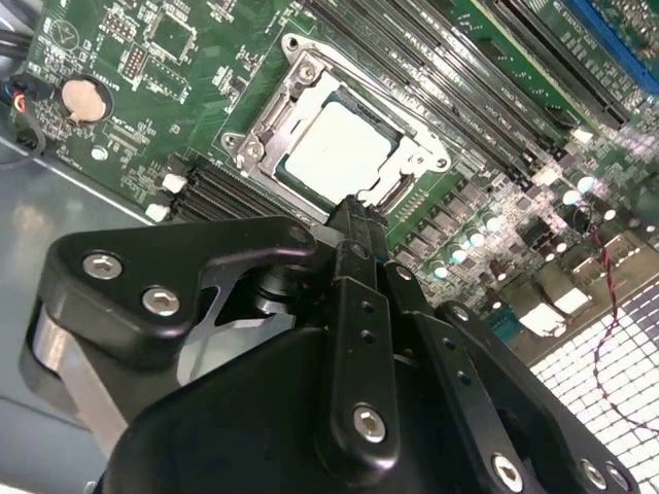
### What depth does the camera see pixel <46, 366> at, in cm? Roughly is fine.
7

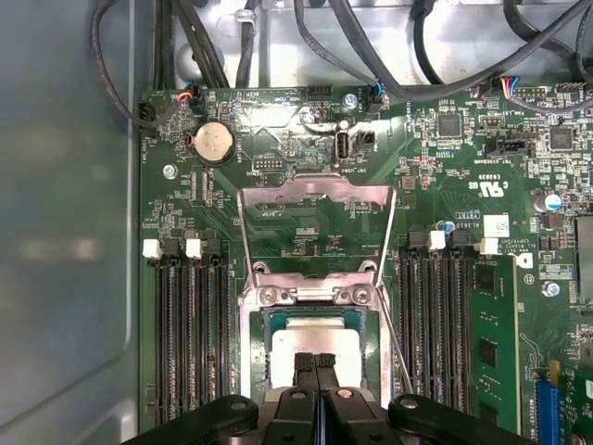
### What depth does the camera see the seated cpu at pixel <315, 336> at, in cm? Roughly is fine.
18

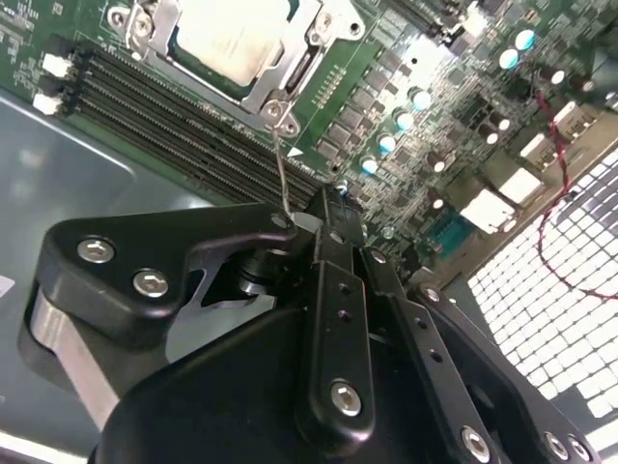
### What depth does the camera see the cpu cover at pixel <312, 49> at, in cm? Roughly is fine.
18

